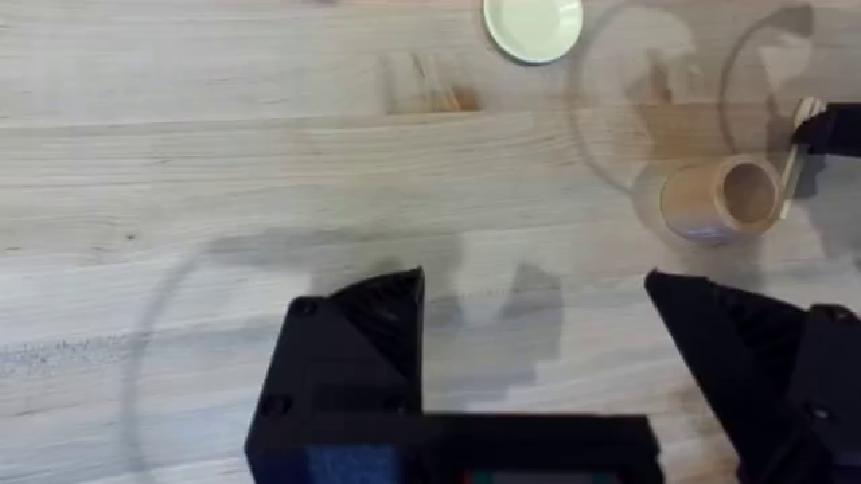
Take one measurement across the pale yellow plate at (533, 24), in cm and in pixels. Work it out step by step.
True size: about 7.4 cm
Edge pixels: (487, 32), (580, 32)
Size in the image = 580 - 487 = 93 px
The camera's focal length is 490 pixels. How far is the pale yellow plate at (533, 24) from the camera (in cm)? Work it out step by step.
Depth = focal length * true size / size in the image = 490 * 7.4 / 93 = 39.0 cm
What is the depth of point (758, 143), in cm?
41.9
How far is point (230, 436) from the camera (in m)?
0.330
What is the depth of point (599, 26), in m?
0.394
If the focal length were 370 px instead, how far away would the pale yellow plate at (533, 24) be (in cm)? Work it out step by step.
Depth = focal length * true size / size in the image = 370 * 7.4 / 93 = 29.4 cm
